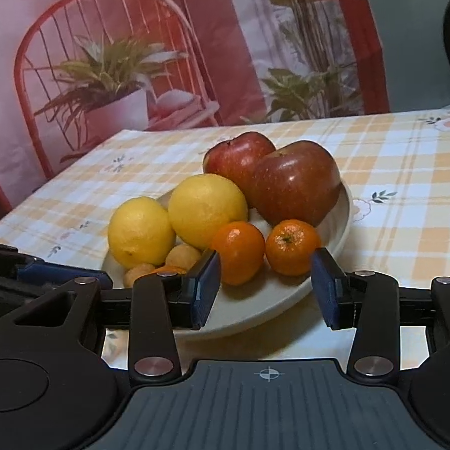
Question: Which side of the image has the brownish fruit at x=297, y=181 in it, left or right?
Answer: right

Question: If the brownish fruit at x=297, y=181 were pushed to the left in the image, would it end up nearer the photo's centre?
Answer: yes

